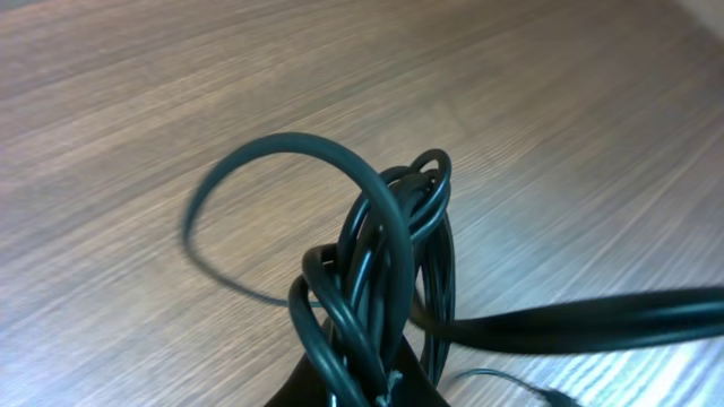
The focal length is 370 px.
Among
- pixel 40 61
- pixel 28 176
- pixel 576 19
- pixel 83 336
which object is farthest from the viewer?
pixel 576 19

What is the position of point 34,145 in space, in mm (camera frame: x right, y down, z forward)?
(-264, -48, 292)

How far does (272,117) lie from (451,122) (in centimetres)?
18.2

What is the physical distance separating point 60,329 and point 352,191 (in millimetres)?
236

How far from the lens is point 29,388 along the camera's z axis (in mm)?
235

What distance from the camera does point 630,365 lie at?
1.048 feet

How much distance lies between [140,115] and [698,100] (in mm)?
653

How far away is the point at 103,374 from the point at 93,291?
5.9 centimetres

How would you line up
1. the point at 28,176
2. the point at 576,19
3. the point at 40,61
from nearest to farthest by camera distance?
the point at 28,176
the point at 40,61
the point at 576,19

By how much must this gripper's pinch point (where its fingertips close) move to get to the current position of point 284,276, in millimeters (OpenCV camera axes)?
(-61, 23, 197)

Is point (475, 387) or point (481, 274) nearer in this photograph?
point (475, 387)

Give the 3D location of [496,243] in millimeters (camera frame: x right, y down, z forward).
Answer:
(123, 36, 339)

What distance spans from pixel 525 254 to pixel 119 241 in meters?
0.343

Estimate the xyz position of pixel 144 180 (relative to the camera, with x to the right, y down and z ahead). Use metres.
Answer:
(-0.179, -0.020, 0.299)

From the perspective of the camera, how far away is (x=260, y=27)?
14.99 inches

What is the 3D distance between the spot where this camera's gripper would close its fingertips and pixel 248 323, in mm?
205

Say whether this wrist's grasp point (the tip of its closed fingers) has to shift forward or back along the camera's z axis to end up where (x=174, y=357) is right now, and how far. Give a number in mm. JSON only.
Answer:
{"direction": "forward", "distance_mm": 161}

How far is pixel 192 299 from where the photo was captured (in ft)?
0.895

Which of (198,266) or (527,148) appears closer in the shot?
(198,266)

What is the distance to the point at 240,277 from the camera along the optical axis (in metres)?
0.285

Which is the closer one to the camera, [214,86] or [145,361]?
[145,361]

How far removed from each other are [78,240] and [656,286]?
51.0cm

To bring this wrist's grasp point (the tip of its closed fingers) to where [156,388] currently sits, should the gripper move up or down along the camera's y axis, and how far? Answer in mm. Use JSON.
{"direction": "down", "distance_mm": 92}

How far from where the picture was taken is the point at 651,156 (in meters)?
0.419

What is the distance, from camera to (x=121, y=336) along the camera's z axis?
255 mm

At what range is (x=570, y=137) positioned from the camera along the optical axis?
406 mm

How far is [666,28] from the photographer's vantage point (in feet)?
1.701
